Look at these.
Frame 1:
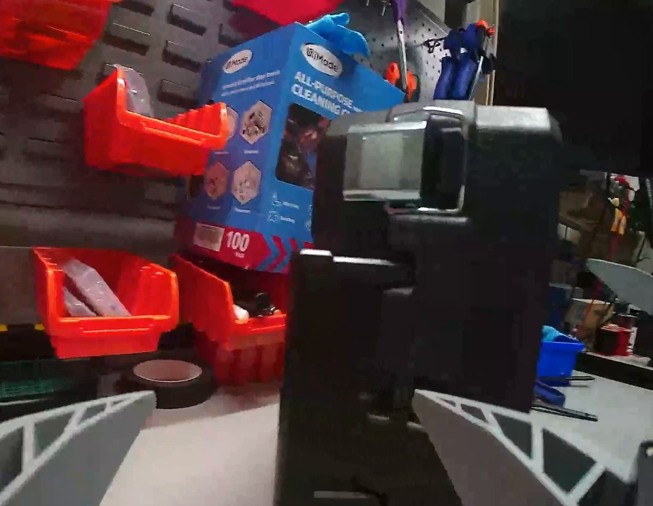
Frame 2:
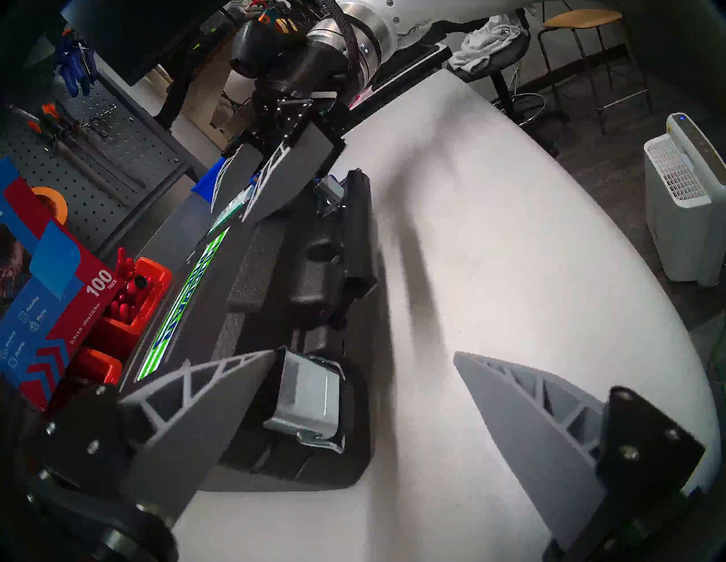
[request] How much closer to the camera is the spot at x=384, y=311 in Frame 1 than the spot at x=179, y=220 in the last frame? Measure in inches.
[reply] 15.5 inches.
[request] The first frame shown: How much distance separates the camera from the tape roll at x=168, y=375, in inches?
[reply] 17.3 inches.
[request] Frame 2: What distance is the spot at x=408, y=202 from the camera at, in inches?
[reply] 12.2 inches.
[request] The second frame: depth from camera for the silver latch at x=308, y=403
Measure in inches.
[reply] 4.6 inches.
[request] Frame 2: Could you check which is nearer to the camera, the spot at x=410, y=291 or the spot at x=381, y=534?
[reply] The spot at x=381, y=534.
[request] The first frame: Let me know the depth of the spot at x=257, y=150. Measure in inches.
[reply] 15.1 inches.
